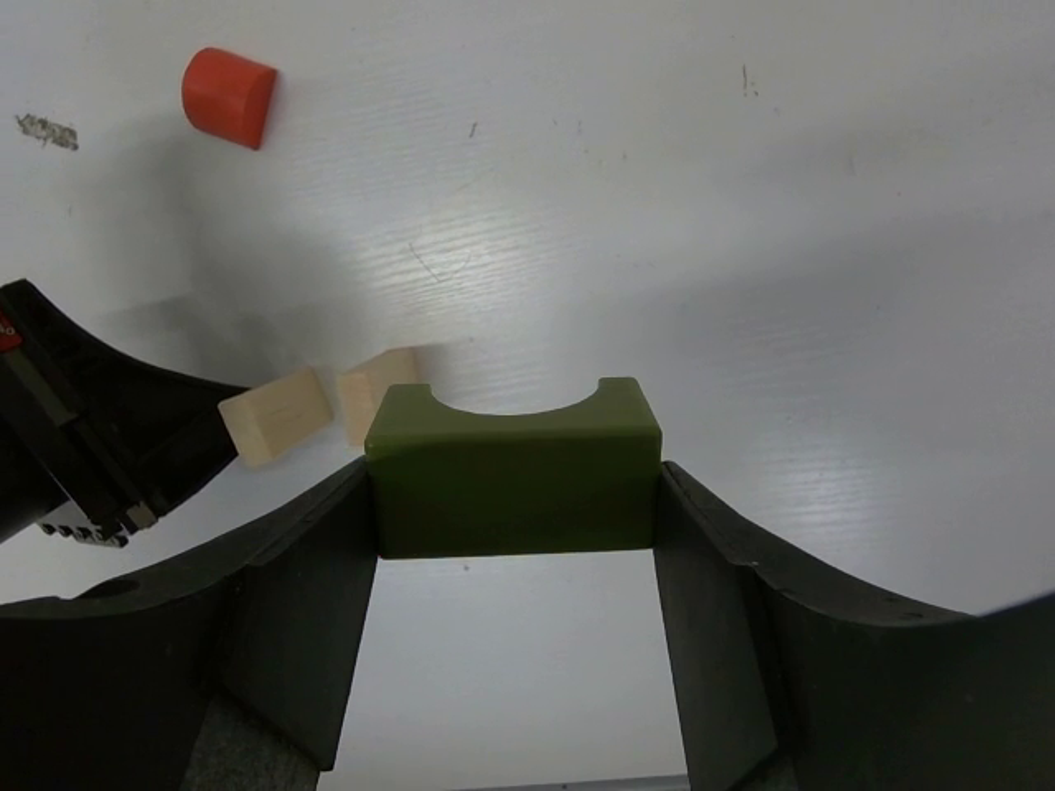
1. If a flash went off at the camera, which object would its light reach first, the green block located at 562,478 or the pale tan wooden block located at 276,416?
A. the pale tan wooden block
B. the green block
B.
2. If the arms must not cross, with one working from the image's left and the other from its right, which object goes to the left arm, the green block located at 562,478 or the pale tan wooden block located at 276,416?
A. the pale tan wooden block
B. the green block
A.
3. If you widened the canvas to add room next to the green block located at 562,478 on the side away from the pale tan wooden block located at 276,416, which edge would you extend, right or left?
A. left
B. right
B.
